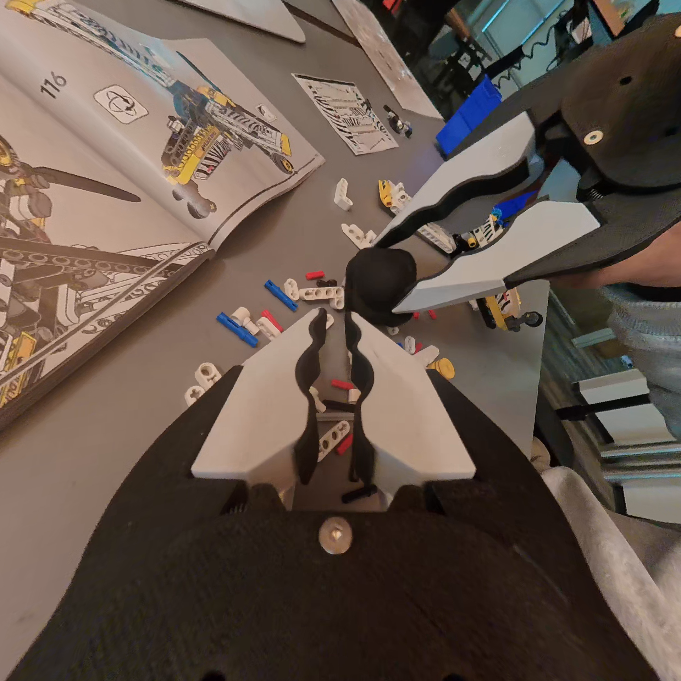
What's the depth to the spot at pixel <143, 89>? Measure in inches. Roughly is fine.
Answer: Close to 6 in.
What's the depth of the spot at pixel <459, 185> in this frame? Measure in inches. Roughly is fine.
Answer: Approximately 6 in.
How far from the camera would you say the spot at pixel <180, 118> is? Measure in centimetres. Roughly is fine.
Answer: The depth is 16 cm.
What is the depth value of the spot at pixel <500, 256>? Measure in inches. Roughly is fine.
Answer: I'd estimate 6 in.
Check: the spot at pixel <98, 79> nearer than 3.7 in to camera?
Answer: Nope.
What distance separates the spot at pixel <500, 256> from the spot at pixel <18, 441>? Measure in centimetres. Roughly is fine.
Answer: It comes to 20 cm.
